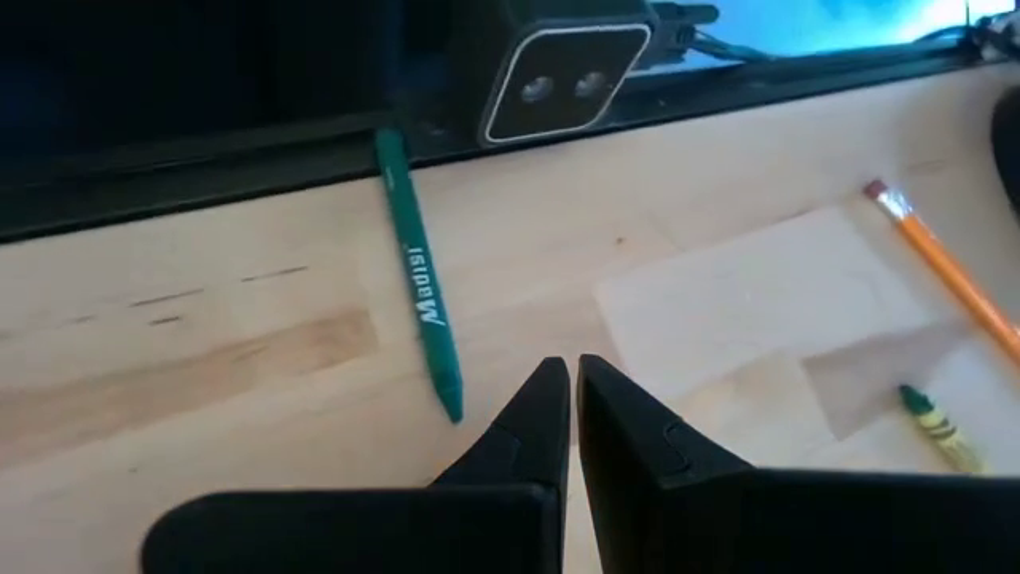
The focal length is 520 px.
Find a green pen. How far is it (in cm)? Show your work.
Position in the image: (418, 295)
Edges: (386, 128), (457, 421)
Apparent size = √((457 - 386)² + (421 - 128)²) = 301 px
True size ≈ 9.0 cm
Depth = focal length × true size / apparent size = 520 × 9.0 / 301 = 15.5 cm
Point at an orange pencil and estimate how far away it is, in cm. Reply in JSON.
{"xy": [942, 273], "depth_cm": 23.3}
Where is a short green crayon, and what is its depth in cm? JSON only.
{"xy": [929, 418], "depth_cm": 19.5}
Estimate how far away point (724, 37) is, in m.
0.230
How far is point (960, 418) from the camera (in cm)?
20.9
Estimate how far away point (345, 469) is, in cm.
12.9
